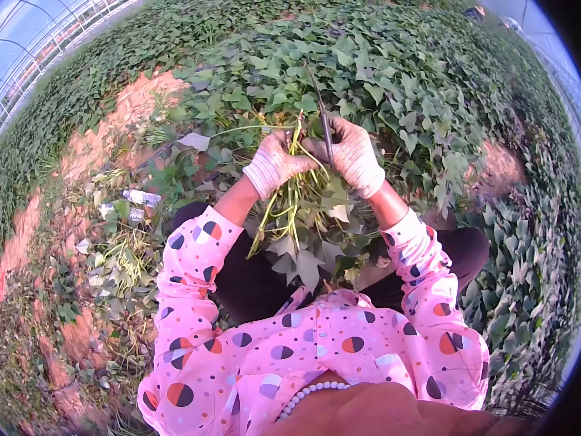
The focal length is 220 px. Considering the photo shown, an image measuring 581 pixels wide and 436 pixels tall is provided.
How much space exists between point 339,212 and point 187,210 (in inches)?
11.04

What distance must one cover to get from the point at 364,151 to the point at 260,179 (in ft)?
0.520

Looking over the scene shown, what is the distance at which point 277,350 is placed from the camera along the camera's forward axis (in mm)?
276

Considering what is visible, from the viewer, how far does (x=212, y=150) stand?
796mm

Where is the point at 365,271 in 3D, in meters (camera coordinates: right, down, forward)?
(0.298, 0.210, 0.833)

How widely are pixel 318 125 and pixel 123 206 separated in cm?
91.0

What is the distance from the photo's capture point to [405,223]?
1.067ft

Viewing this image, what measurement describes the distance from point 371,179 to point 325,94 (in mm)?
742

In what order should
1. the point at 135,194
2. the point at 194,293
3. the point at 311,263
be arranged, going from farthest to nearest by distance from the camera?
the point at 135,194 > the point at 311,263 > the point at 194,293

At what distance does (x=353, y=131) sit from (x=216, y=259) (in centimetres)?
29.2

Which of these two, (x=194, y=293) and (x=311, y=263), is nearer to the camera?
(x=194, y=293)

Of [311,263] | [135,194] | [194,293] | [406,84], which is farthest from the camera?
[135,194]

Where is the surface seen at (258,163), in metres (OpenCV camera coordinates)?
(-0.048, -0.082, 0.328)

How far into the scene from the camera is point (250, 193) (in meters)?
0.334

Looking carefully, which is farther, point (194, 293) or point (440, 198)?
point (440, 198)

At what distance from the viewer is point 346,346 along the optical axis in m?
0.269

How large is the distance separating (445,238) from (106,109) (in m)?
2.412

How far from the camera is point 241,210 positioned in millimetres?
344

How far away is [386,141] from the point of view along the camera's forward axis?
0.982m

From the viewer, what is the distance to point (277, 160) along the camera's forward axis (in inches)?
12.72

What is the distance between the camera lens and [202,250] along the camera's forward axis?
0.326 meters

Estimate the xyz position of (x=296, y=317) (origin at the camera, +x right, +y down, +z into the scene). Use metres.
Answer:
(0.013, 0.163, 0.343)

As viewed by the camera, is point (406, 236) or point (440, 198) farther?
point (440, 198)
